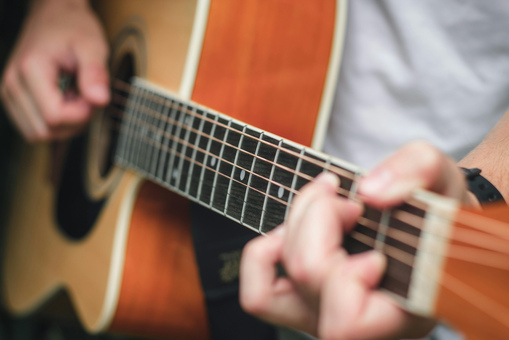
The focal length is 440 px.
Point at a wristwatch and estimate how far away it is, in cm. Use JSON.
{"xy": [481, 186], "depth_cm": 41.0}
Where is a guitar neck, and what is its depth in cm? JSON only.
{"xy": [268, 182], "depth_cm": 41.5}
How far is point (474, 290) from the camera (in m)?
0.294
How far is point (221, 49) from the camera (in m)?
0.588
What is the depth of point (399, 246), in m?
0.320
